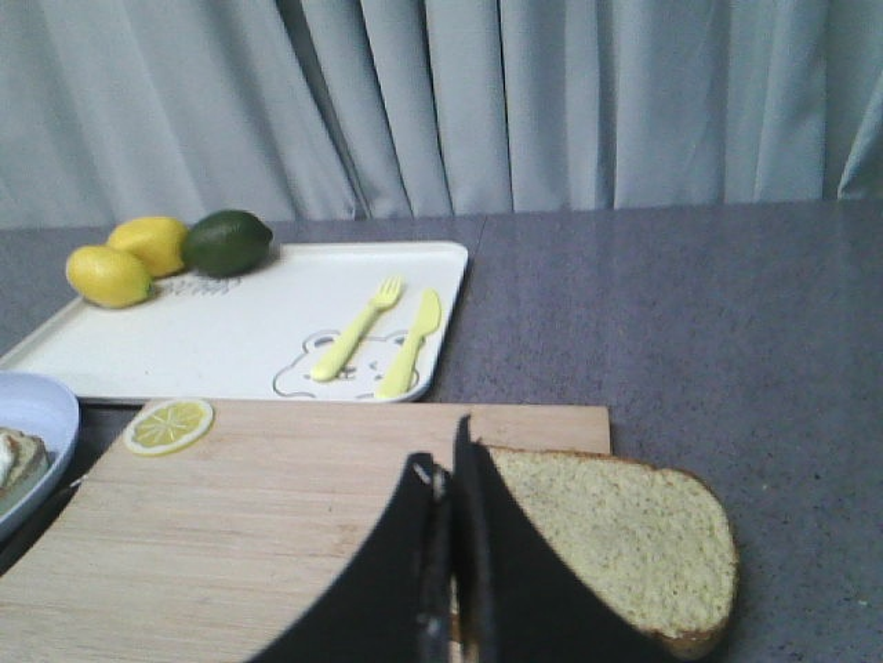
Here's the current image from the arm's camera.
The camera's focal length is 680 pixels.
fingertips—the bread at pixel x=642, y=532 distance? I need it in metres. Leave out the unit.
0.249
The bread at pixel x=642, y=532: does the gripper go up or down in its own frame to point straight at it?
down
